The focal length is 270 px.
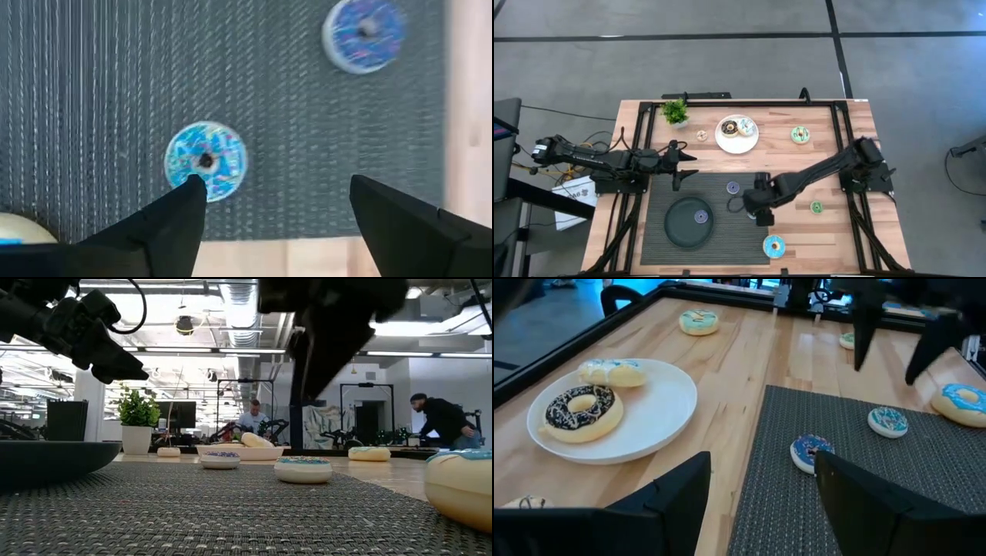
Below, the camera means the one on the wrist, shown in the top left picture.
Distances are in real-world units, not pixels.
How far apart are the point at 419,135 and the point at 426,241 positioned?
5.55 inches

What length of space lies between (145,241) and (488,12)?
253 mm

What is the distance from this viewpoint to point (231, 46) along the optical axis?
0.174 metres

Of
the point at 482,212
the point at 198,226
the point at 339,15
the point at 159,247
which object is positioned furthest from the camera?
the point at 482,212

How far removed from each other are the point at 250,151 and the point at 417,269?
0.117m

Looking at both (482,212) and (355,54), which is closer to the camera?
(355,54)

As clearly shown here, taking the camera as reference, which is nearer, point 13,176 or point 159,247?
point 159,247

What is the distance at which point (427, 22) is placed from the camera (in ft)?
0.597

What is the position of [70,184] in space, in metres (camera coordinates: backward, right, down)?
(-0.168, -0.107, 0.028)

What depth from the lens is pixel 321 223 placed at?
17.9cm

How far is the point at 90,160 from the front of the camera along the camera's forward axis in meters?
0.169

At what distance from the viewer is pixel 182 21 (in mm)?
171

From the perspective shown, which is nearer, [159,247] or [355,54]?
[159,247]

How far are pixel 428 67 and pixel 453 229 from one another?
15.8 centimetres

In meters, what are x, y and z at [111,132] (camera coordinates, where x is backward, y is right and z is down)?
(-0.169, -0.083, -0.004)

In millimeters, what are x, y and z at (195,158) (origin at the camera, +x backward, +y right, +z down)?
(-157, -29, 11)

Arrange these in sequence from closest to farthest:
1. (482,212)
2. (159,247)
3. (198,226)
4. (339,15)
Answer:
(159,247) → (198,226) → (339,15) → (482,212)

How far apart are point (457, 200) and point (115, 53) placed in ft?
0.810

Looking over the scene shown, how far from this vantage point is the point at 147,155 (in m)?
0.171

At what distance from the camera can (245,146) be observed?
0.176m

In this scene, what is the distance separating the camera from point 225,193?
0.160 m

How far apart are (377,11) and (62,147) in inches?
8.20

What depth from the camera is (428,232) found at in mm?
65
